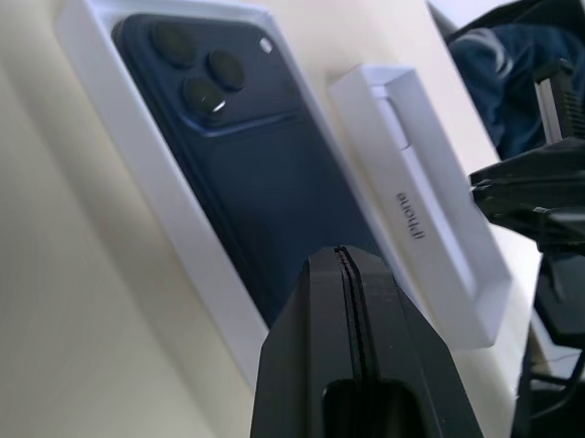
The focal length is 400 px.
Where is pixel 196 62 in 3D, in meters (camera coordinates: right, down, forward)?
(-0.031, -0.050, 0.129)

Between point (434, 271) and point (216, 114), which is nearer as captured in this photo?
point (216, 114)

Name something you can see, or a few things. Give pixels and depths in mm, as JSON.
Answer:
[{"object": "phone", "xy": [253, 152], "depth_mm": 136}, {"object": "lid", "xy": [423, 223], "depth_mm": 225}, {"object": "white box", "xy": [132, 152], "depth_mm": 119}]

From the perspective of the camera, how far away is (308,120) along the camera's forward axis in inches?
6.62

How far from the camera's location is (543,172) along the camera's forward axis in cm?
13.0

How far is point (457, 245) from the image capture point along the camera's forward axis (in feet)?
0.939

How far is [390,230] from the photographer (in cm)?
23.0

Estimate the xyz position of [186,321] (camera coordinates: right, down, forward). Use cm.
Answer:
(-3.1, 3.0, 11.7)

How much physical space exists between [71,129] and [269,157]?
61 millimetres

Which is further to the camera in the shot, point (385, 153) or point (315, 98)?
point (385, 153)

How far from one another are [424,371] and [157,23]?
12.1 cm

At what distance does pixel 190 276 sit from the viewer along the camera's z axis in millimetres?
122

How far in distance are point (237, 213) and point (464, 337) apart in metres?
0.176

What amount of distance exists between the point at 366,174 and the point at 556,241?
0.357 feet

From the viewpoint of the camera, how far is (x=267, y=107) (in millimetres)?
150

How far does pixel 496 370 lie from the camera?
0.888 ft

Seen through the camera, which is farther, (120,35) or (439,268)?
(439,268)

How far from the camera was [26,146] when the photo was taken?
103mm
